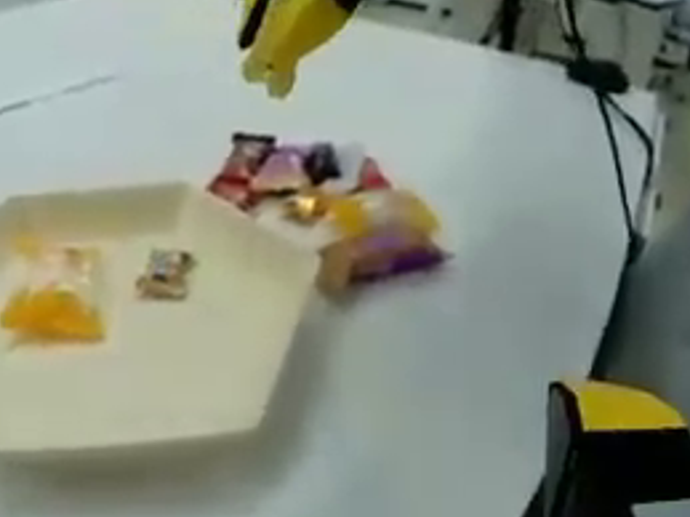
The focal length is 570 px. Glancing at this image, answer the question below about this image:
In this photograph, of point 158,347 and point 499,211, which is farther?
point 499,211

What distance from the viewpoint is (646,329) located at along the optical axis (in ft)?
1.046

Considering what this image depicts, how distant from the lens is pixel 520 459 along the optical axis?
0.793 ft

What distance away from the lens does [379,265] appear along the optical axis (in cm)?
33.3

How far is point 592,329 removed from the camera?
1.047ft

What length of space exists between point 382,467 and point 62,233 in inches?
9.38

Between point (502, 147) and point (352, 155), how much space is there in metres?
0.165

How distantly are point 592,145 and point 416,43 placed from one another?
392mm

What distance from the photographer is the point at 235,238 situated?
0.326 metres

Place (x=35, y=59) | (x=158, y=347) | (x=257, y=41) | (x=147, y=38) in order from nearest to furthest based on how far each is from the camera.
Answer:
1. (x=158, y=347)
2. (x=257, y=41)
3. (x=35, y=59)
4. (x=147, y=38)

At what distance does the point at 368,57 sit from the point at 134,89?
33.5cm

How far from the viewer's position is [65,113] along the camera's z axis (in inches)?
19.94

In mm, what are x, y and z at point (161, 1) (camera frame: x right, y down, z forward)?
(-366, -528, 1026)

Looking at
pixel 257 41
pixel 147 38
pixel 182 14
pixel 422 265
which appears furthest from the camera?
pixel 182 14

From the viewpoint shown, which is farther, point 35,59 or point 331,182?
point 35,59

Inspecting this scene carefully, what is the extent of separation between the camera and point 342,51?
2.509 feet

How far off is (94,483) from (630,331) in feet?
1.019

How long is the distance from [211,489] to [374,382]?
96 millimetres

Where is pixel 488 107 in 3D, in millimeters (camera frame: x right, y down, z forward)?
(169, -162, 615)

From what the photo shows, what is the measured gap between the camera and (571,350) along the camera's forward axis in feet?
0.995

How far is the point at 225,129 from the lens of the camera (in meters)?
0.504

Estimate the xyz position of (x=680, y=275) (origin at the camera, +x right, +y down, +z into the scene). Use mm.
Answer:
(220, 22, 320)

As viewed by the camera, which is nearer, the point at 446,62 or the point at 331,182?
the point at 331,182
